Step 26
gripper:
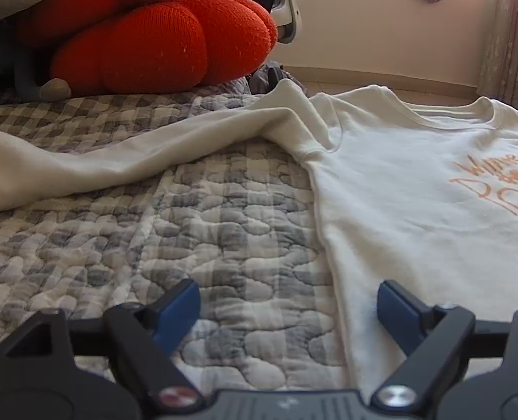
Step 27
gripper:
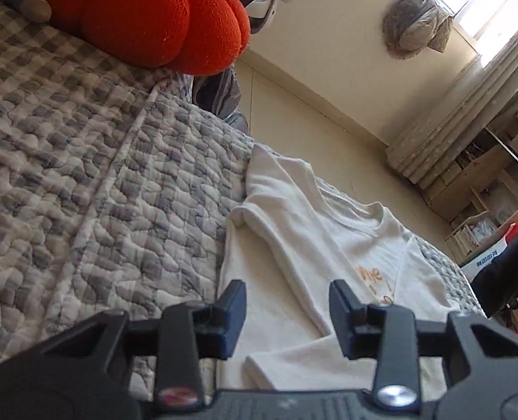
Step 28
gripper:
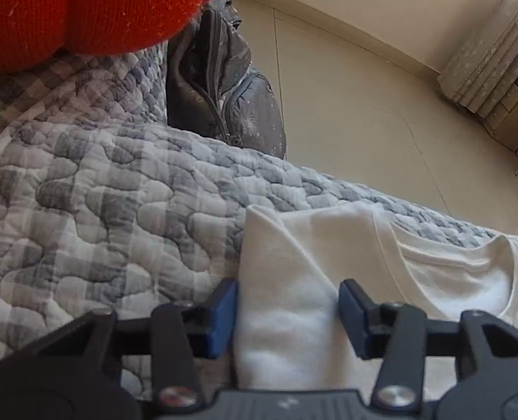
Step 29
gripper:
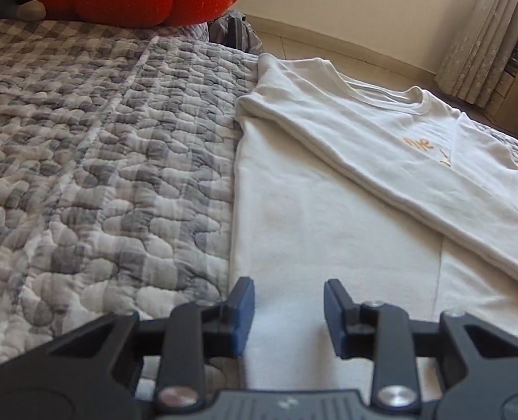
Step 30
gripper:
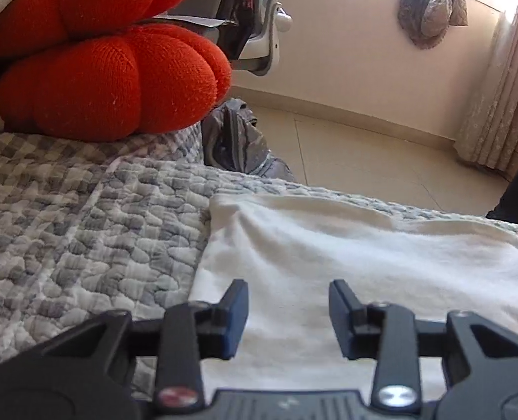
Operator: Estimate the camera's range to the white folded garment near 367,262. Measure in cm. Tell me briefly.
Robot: 26.4 centimetres from the camera.
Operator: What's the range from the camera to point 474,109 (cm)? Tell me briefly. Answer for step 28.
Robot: 191.7 centimetres from the camera.
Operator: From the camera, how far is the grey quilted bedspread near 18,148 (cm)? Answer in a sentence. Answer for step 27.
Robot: It's roughly 24.6 centimetres from the lens.
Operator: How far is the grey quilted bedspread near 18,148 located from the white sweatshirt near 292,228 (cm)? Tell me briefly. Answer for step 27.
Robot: Roughly 25.7 centimetres.
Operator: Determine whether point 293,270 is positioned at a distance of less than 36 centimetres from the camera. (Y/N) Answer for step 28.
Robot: Y.
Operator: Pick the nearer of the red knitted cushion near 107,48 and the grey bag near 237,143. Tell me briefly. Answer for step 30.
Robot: The red knitted cushion.
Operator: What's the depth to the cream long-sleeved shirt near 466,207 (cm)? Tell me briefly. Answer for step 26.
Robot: Depth: 21.0 centimetres.
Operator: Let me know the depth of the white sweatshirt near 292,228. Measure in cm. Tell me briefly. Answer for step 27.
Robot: Looks like 35.7 centimetres.
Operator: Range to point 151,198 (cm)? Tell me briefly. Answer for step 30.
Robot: Looks like 31.3 centimetres.
